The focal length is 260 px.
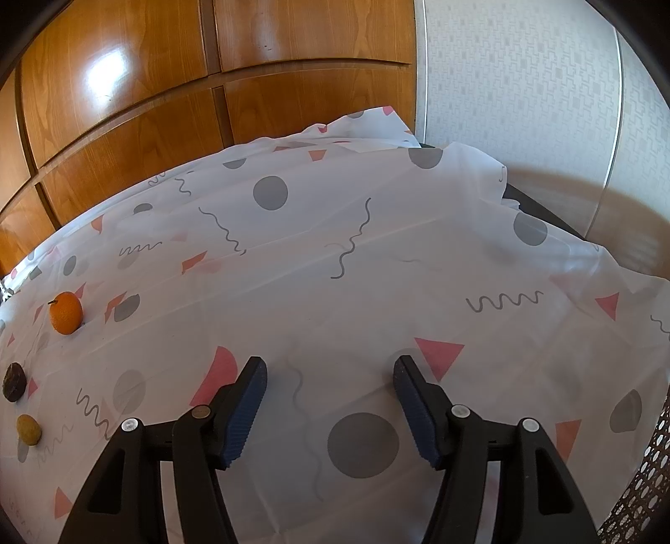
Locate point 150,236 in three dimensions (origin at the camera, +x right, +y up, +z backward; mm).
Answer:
(-198, 61, -230)

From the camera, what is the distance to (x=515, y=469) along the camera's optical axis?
0.153 ft

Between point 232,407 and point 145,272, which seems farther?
point 145,272

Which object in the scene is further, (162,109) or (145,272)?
(162,109)

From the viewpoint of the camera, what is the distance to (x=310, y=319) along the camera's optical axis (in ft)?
0.467

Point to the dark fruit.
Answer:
(14, 382)

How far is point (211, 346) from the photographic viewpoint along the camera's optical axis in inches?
5.23

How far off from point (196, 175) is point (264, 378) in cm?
26.3

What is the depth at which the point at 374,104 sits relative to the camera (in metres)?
0.392

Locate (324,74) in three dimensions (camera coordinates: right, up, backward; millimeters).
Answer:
(-8, 370, -323)

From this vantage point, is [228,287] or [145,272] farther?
[145,272]

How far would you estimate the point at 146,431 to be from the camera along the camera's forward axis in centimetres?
6.3

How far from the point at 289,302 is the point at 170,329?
8.1cm

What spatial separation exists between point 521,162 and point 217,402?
459 mm

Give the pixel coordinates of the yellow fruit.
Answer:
[28, 429]

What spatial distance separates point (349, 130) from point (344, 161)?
0.599 feet

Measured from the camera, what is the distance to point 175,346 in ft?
0.438

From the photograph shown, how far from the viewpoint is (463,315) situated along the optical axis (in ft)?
0.447

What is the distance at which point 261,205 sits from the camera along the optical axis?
0.206 meters
